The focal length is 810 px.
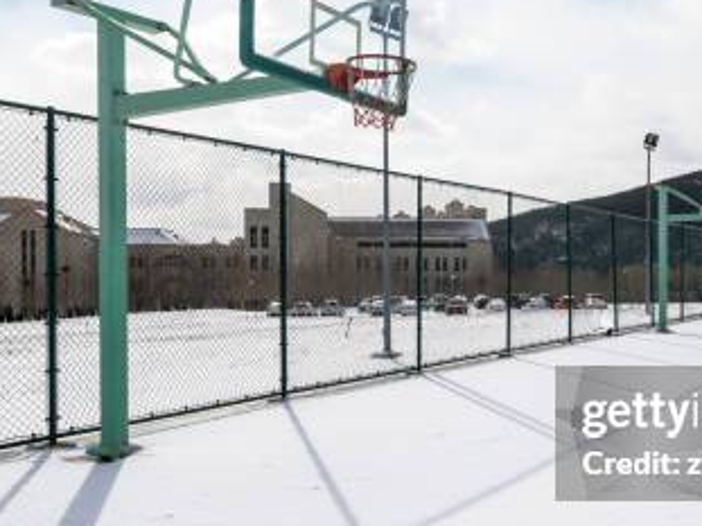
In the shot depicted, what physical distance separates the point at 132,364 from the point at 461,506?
10.6 m

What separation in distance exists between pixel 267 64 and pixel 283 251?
319cm

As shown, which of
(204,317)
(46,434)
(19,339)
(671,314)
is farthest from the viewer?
(204,317)

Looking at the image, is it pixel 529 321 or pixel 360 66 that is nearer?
pixel 360 66

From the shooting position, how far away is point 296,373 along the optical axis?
42.0ft

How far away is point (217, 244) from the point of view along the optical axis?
27074 mm

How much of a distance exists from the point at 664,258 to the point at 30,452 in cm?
1666

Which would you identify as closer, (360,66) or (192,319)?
(360,66)

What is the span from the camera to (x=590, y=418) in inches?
307

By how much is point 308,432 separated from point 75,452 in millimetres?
1951

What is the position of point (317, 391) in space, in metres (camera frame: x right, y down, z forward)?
(-0.40, 1.57, 9.90)

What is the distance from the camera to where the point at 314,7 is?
27.0ft

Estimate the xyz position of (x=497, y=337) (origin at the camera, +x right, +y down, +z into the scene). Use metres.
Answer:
(3.64, 1.85, 19.67)

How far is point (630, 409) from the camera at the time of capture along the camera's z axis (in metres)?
8.31

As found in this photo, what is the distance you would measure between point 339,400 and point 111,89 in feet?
14.0

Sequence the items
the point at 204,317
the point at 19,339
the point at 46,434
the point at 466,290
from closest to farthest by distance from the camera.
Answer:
the point at 46,434 < the point at 19,339 < the point at 204,317 < the point at 466,290

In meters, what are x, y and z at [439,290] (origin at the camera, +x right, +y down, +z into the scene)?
(8.45, 2.59, 76.37)

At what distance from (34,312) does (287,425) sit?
27.4 meters

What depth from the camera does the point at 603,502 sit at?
16.5 feet

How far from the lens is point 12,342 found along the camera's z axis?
20.0 meters

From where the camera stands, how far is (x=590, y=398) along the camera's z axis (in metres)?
9.05

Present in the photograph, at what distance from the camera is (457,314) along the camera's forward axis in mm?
36031

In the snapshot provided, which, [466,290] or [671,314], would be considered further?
[466,290]
